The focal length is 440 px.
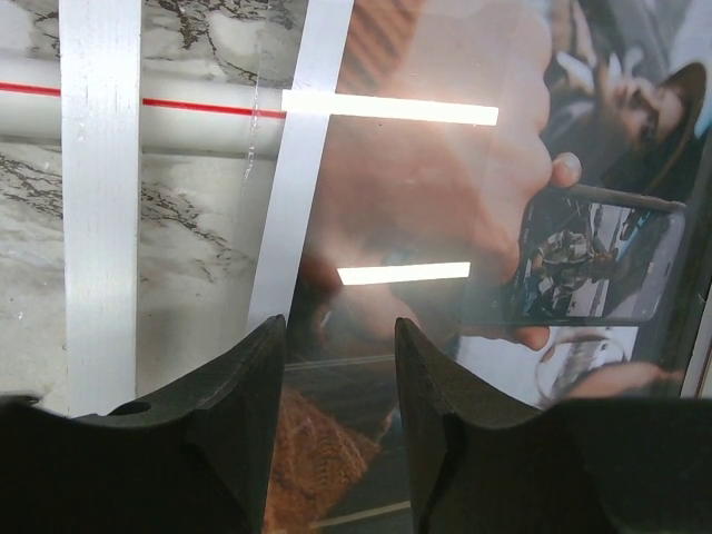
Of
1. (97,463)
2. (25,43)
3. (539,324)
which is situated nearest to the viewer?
(97,463)

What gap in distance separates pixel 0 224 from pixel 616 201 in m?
0.269

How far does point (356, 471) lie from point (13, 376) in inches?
5.79

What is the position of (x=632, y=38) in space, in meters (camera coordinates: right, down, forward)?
(0.126, -0.108, 0.199)

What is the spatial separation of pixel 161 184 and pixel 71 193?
39mm

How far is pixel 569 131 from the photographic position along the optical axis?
0.199 m

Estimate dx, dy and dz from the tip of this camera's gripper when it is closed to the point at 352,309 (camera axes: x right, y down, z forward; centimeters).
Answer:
(0.4, -0.3, 3.4)

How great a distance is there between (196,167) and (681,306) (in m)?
0.270

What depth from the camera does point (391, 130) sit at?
0.172 meters

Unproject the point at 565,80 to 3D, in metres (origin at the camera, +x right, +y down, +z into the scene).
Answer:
(0.092, -0.086, 0.193)

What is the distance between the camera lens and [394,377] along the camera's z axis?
199mm

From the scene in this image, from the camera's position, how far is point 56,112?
0.141 m

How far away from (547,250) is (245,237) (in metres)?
0.142

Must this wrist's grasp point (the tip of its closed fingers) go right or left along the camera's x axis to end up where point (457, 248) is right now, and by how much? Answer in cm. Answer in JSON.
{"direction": "right", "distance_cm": 5.0}

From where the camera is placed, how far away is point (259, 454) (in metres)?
0.110

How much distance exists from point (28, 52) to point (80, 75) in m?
0.044

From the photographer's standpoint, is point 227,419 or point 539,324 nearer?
point 227,419

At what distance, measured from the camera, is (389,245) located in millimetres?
183

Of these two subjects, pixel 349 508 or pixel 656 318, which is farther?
pixel 656 318

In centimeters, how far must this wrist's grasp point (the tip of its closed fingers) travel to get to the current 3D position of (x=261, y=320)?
3.8

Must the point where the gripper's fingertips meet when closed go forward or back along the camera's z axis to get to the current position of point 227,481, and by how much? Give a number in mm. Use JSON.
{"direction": "back", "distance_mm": 66}

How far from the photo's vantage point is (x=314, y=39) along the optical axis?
15.3cm

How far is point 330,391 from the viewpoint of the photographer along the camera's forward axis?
0.621 feet

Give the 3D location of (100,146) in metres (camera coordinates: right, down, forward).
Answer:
(-0.084, -0.041, 0.139)

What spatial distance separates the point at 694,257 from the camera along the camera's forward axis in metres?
0.244

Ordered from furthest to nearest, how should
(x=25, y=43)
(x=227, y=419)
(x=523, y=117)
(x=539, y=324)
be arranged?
(x=539, y=324) → (x=523, y=117) → (x=25, y=43) → (x=227, y=419)

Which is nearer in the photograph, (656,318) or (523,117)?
(523,117)
